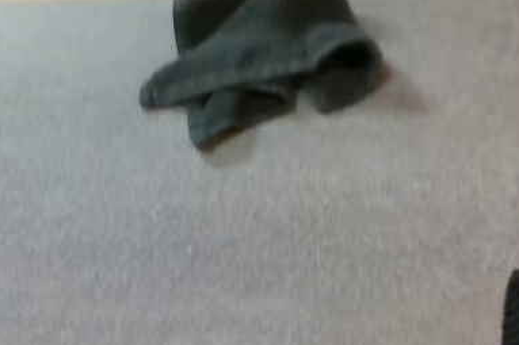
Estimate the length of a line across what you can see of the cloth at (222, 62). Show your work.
True size ≈ 18.3 cm
Edge pixels: (144, 85), (355, 24)
Size in pixels = √((355 − 144)² + (85 − 24)²) = 220 px
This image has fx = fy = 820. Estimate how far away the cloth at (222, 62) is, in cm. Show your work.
Distance from the camera = focal length × true size / size in pixels = 820 × 18.3 / 220 = 68.2 cm
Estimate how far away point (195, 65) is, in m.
0.692
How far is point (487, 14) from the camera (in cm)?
72.0
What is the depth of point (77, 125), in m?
0.693
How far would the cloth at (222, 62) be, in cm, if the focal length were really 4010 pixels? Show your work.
Distance from the camera = focal length × true size / size in pixels = 4010 × 18.3 / 220 = 333.6 cm
